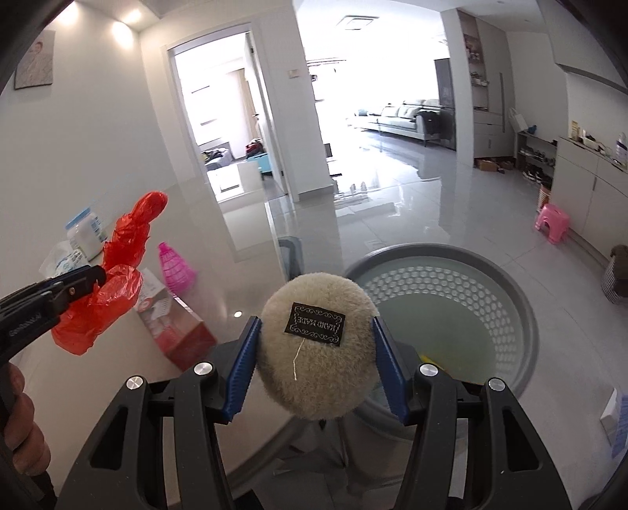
the depth at the surface at column 192, row 102? Measure in m. Tell me briefly.
Estimated at 4.21m.
the depth at the surface at column 309, row 286? Measure in m. Tell me briefly.
Estimated at 0.12m.
the depth at the surface at column 316, row 141? Measure in m. Tell me briefly.
Estimated at 2.15m.
the depth at the surface at column 450, row 256? Measure in m. Tell me briefly.
Estimated at 0.31m.
the depth at the surface at column 237, row 104? Measure in m. Tell me briefly.
Estimated at 4.57m.
the depth at the surface at column 395, row 373? Measure in m. Tell me briefly.
Estimated at 0.08m.
